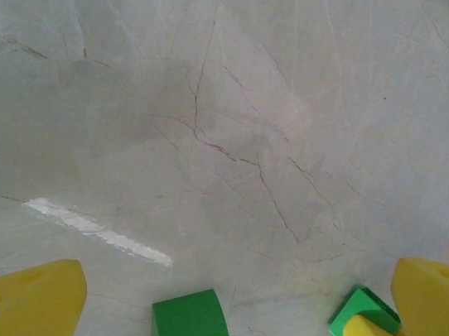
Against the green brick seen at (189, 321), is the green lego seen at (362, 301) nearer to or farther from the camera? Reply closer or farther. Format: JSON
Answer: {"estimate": "farther"}
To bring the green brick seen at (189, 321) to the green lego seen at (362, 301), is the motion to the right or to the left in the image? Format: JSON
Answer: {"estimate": "right"}
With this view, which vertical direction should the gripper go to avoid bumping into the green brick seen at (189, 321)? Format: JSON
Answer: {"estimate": "up"}
